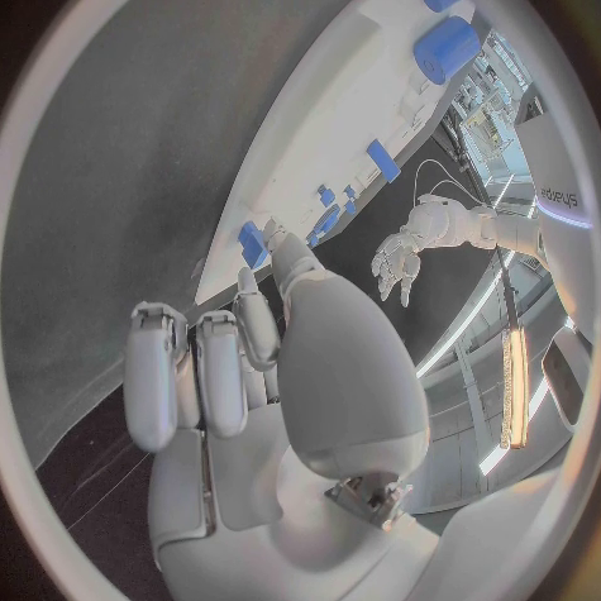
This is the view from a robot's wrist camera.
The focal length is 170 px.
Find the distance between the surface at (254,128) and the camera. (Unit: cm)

6.7 cm

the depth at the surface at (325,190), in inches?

5.5 in

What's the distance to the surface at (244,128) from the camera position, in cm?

6.3 cm

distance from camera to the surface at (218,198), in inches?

3.5 in

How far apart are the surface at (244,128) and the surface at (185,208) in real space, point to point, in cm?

4.5 cm

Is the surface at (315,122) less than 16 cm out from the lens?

yes

